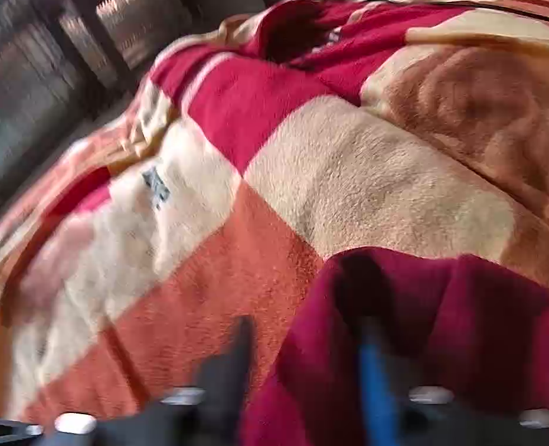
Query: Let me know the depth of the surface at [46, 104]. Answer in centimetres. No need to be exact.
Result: I'd estimate 178cm.
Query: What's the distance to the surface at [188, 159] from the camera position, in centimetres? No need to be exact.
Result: I'd say 26cm.
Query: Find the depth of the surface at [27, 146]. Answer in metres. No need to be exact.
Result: It's roughly 1.82m from the lens.
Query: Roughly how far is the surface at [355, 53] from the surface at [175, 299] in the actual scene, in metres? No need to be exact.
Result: Just about 0.22m.
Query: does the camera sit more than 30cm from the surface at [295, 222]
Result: No
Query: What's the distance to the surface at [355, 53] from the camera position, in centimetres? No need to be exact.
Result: 26cm from the camera.
